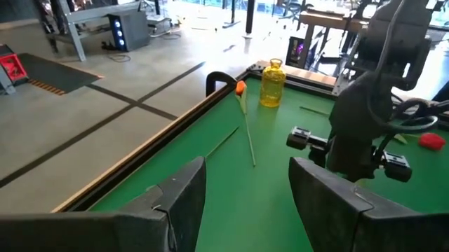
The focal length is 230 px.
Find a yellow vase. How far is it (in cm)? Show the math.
Pixel: (273, 74)
Endpoints: (269, 107), (276, 59)
Size in pixels = √((276 − 269)² + (107 − 59)²) = 49 px
Actual size ≈ 13.1 cm
Depth = focal length × actual size ÷ size in pixels = 230 × 13.1 ÷ 49 = 61.5 cm
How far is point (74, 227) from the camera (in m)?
0.036
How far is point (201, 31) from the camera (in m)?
4.222
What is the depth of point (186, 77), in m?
2.707
